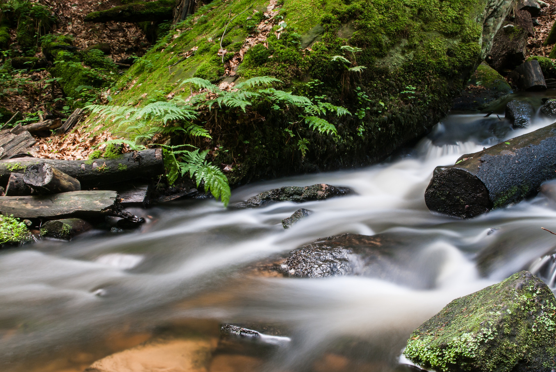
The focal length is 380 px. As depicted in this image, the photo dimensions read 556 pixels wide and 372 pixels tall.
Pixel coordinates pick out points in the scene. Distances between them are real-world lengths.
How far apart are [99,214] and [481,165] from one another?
4.67 m

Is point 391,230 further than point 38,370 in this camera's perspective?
Yes

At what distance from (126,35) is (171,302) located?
1075 centimetres

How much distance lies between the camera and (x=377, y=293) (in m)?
3.30

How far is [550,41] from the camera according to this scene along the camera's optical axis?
12718mm

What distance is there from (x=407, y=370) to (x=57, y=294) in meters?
3.08

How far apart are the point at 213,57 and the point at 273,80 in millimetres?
1561

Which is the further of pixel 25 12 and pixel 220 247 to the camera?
pixel 25 12

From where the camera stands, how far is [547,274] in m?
3.16

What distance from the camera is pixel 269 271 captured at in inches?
147

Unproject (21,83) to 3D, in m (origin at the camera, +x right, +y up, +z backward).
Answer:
(-5.67, 2.27, -8.45)

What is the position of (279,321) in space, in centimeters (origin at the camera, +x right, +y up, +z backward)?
(1, -108, -300)

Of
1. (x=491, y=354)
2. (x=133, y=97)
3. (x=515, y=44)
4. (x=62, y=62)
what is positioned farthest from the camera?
(x=515, y=44)

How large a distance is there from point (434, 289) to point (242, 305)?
1707mm

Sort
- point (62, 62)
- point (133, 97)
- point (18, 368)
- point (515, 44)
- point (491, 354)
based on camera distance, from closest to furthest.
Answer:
point (491, 354)
point (18, 368)
point (133, 97)
point (62, 62)
point (515, 44)

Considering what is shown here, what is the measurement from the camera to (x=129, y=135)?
5380 mm

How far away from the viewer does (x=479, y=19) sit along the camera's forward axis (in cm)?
698

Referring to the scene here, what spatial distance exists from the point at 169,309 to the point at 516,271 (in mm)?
3057

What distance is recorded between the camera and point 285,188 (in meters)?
5.64

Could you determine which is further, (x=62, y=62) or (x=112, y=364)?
(x=62, y=62)

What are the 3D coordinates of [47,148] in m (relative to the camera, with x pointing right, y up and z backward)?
(-3.64, 0.60, -6.02)

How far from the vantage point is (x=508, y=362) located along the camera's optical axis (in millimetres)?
2063

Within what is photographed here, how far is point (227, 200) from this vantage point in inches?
186
